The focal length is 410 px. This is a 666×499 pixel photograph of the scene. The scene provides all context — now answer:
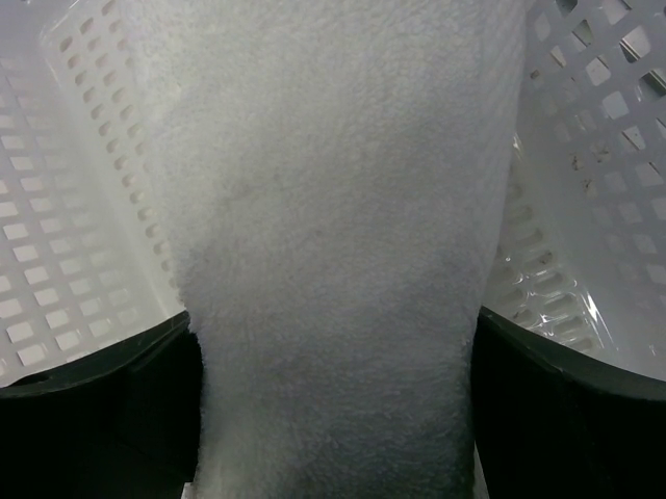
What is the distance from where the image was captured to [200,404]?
0.109 m

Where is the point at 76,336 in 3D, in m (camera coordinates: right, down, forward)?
(-0.116, 0.035, 0.177)

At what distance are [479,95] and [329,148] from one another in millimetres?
39

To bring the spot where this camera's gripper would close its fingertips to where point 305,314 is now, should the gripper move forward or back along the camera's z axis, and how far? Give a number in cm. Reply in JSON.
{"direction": "back", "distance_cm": 5.3}

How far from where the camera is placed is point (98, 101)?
201 millimetres

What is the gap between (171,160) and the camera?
0.105 meters

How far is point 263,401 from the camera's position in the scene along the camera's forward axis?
10.1 cm

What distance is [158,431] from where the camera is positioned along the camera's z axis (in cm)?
9.5

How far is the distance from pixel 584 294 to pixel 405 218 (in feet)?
0.335

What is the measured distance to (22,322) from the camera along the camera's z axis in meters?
0.163

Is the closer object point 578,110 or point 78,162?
point 578,110

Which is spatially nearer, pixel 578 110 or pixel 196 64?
pixel 196 64

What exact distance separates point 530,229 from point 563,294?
29mm

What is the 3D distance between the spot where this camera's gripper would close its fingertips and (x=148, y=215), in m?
0.116

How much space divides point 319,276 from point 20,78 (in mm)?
193

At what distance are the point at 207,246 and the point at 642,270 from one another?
140 mm

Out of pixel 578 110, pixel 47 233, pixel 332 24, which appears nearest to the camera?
pixel 332 24

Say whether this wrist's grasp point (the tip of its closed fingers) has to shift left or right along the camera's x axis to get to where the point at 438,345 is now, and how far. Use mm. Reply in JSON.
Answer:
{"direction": "right", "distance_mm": 26}

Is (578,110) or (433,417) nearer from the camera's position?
(433,417)

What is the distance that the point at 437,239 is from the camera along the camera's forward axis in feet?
0.322

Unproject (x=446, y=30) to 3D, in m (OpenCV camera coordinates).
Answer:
(0.024, -0.052, 0.094)

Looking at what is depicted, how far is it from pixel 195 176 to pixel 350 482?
0.277 feet

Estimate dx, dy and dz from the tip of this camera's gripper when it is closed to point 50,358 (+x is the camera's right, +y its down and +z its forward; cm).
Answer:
(-11.9, 2.4, 1.8)

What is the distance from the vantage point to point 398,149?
0.312ft

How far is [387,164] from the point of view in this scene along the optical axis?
3.76 inches

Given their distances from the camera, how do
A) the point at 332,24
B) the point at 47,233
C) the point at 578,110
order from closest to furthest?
the point at 332,24 < the point at 578,110 < the point at 47,233

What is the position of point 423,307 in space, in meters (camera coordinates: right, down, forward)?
(0.020, 0.012, 0.099)
